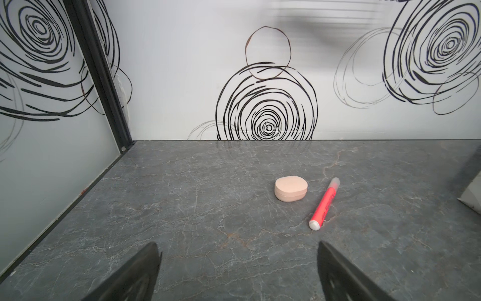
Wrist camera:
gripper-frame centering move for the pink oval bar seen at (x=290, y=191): 0.088m to the right / 0.097m down
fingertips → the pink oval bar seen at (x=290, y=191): 0.210m
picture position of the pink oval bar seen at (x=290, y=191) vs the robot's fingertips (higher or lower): higher
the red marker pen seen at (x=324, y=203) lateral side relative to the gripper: right
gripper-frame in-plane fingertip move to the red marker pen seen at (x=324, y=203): 0.143m to the right / 0.110m down
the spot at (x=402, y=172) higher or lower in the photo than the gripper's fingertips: higher
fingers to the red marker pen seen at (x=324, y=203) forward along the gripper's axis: 0.152m
